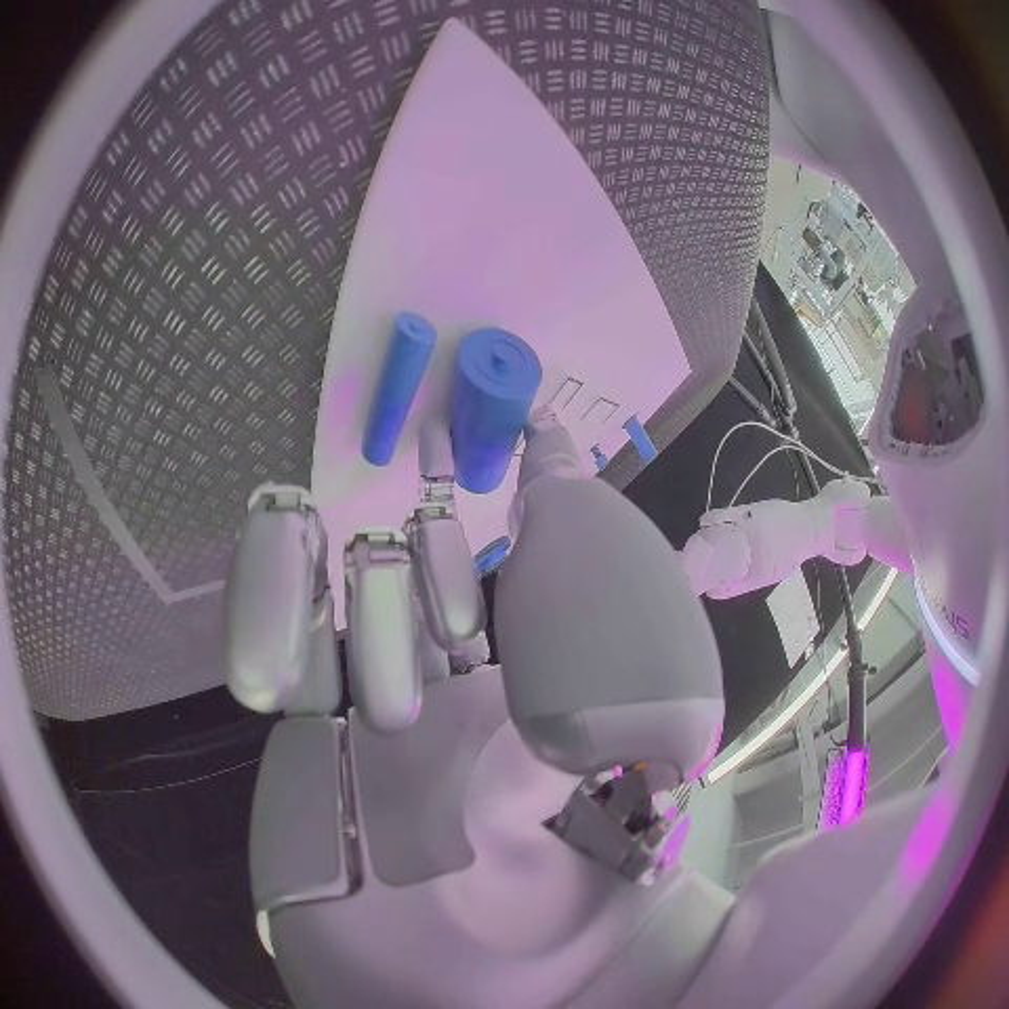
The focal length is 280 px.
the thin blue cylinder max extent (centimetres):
5.0
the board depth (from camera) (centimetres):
7.7
